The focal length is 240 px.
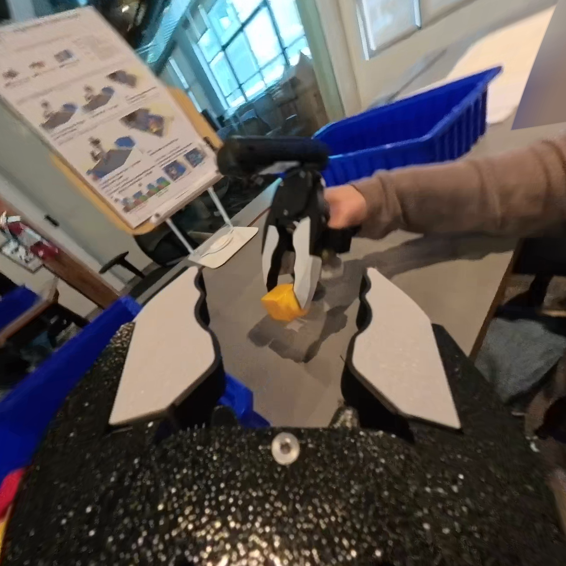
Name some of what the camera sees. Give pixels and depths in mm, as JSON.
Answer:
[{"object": "blue bin", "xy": [61, 361], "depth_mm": 398}, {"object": "yellow block", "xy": [280, 301], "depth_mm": 257}, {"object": "stand", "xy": [101, 128], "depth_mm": 513}, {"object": "grey table", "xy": [275, 383], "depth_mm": 286}]

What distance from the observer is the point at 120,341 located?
0.258 feet

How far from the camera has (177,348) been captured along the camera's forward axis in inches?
3.00

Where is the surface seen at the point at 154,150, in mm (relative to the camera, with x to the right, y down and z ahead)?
(-303, -312, 560)

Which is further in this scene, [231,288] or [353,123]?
[353,123]

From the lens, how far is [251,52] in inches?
162.79

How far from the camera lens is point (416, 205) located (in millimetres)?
269

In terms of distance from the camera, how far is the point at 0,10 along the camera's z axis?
226.7 cm

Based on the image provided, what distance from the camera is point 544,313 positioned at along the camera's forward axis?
0.317 m

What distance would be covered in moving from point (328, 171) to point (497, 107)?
15.77 inches

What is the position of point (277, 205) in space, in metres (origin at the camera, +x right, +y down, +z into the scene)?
(-0.007, -0.092, 0.283)

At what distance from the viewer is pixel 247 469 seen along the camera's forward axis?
0.046 meters

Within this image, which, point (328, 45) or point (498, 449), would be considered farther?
point (328, 45)

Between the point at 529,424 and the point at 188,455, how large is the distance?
285 millimetres

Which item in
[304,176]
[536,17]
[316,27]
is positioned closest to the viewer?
[304,176]

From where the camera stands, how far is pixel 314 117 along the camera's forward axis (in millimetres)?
3945

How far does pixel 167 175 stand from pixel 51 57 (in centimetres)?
30.0

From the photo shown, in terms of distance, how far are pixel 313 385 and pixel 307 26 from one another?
15.889ft
